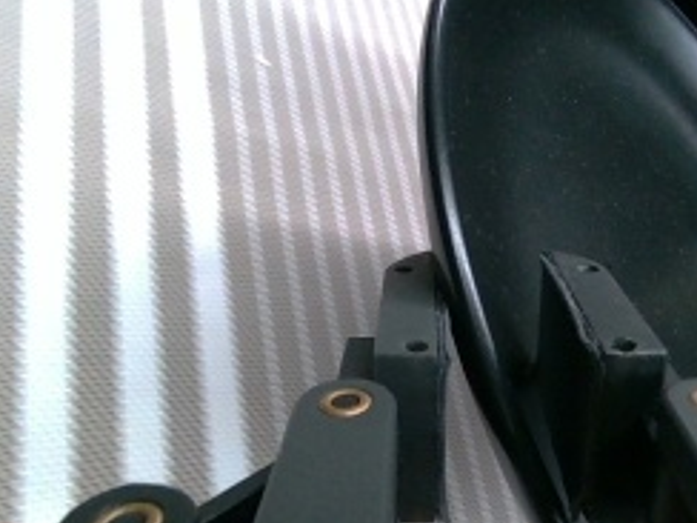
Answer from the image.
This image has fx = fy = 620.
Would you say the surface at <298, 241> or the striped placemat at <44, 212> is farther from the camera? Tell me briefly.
The surface at <298, 241>.

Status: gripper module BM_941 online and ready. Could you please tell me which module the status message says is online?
BM_941

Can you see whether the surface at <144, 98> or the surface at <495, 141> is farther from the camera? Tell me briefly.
Farther: the surface at <144, 98>

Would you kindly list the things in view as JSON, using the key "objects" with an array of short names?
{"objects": ["black dish", "striped woven surface", "gripper"]}

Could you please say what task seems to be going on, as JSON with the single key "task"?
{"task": "gripping the edge of a black dish"}

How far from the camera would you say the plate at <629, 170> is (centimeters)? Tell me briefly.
Approximately 18.8 cm.

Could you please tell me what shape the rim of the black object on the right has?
Its visible rim is smoothly curved.

